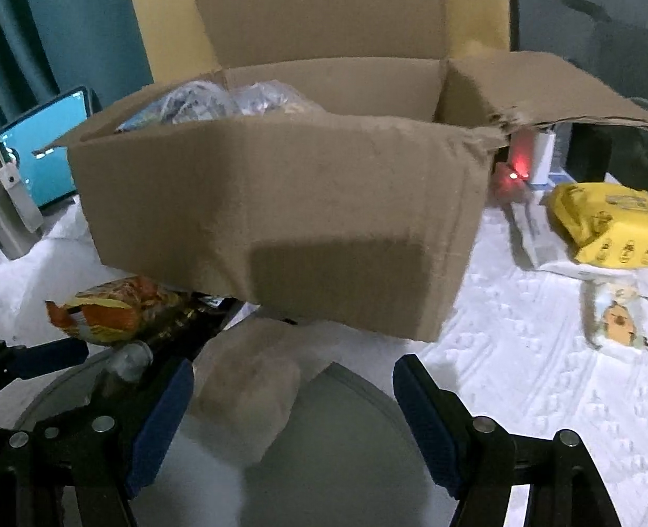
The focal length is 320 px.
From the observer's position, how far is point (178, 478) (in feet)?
0.42

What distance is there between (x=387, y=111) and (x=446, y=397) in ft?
1.04

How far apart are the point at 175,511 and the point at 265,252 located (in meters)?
0.15

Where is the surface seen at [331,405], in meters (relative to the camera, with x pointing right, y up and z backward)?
(0.005, -0.076, -0.162)

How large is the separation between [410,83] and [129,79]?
1.327ft

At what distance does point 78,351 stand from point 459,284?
231mm

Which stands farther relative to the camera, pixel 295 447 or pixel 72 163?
pixel 72 163

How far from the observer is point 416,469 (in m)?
0.13

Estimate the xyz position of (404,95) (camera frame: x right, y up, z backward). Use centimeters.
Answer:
(9.0, 18.0, -30.9)

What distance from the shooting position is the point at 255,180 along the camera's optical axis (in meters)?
0.14

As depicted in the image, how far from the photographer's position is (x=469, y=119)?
177 millimetres

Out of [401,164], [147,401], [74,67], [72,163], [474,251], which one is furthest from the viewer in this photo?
[74,67]

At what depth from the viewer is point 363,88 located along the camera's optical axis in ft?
1.03

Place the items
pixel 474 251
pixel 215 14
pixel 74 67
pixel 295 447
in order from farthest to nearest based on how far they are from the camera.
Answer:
pixel 74 67 → pixel 215 14 → pixel 474 251 → pixel 295 447

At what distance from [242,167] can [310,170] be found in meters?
0.03

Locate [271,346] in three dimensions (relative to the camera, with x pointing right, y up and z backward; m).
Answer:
(-0.025, -0.041, -0.154)

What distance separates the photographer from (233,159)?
0.14m

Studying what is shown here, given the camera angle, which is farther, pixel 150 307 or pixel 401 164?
pixel 150 307

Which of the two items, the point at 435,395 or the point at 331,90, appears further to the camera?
the point at 331,90

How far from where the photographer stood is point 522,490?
0.11 meters

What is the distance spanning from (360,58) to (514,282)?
26.4cm

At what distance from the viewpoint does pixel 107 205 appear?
0.600ft

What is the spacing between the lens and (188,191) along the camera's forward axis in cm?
15.8
